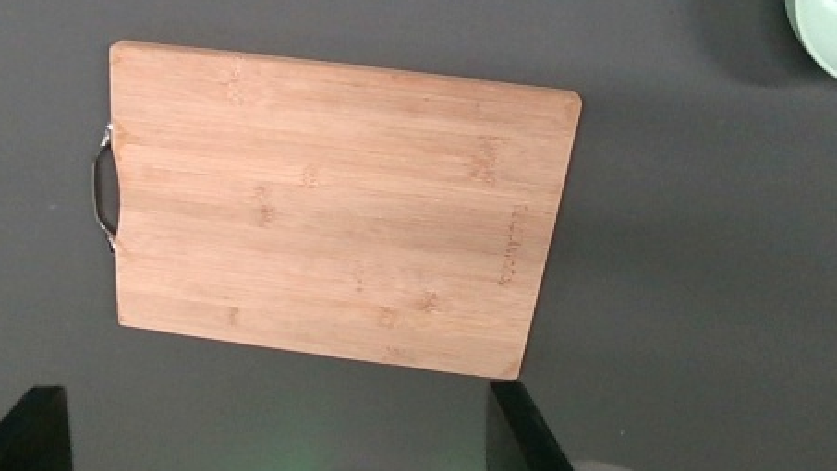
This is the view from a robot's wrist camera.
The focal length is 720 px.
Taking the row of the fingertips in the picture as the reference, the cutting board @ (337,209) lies above it.
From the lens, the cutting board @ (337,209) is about 533 millimetres away.
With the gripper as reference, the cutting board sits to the right.
